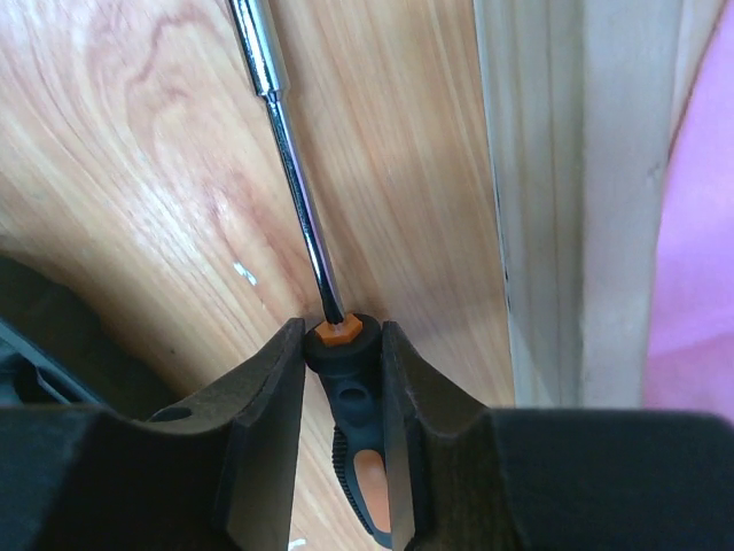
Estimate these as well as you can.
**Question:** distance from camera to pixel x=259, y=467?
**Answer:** 7.4 cm

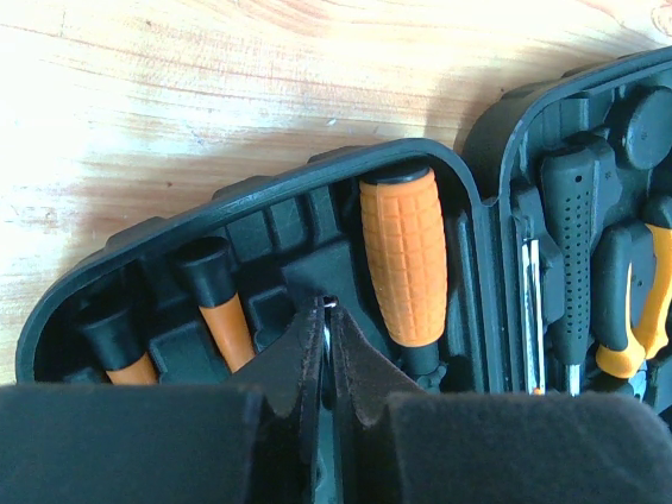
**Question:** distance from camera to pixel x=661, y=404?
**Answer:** 24.5 cm

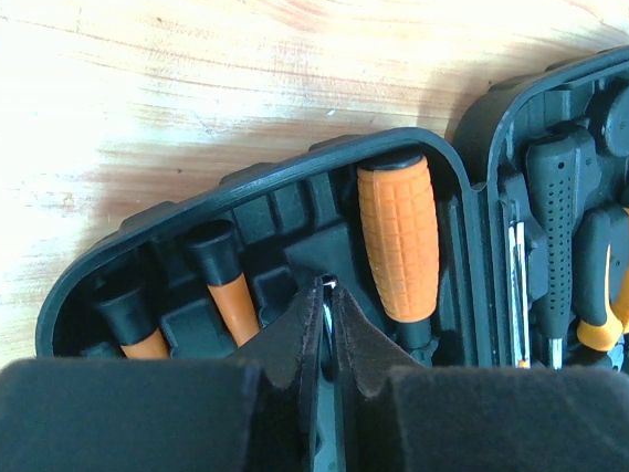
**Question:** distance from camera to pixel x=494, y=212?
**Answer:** 15.8 cm

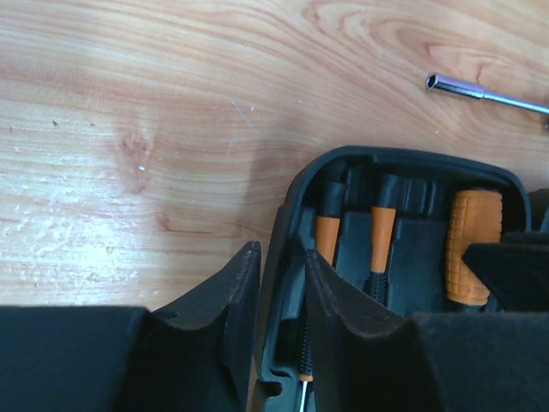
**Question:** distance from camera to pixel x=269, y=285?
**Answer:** 14.8 cm

